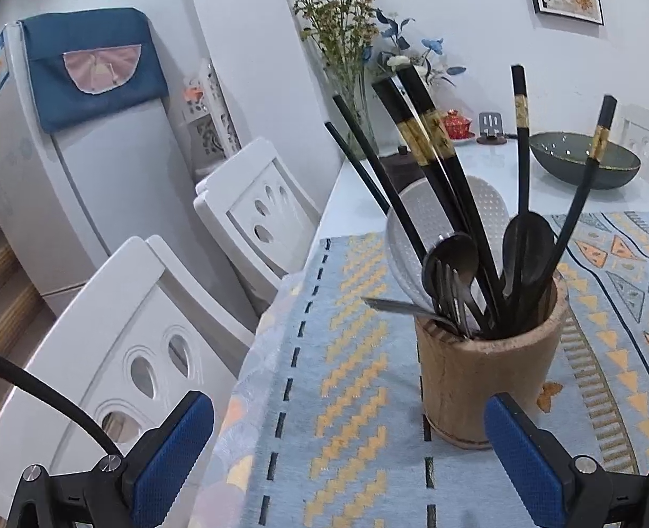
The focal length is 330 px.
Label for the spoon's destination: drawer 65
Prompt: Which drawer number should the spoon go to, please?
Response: Drawer 65

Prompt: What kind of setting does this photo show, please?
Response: A home dining area

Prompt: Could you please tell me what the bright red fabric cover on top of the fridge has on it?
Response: The cover is blue, not red, with a pink pocket.

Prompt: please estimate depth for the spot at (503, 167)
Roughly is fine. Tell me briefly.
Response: I'd say 64cm.

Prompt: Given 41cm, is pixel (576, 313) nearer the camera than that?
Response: Yes

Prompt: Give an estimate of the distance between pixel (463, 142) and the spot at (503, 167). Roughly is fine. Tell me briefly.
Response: Around 23cm, point to point.

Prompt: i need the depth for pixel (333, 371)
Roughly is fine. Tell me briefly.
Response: Its depth is about 28cm.

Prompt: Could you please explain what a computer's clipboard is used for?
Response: It temporarily holds copied or cut content so that it can be pasted elsewhere.

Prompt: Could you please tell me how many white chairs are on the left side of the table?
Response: There are two white chairs on the left side of the table.

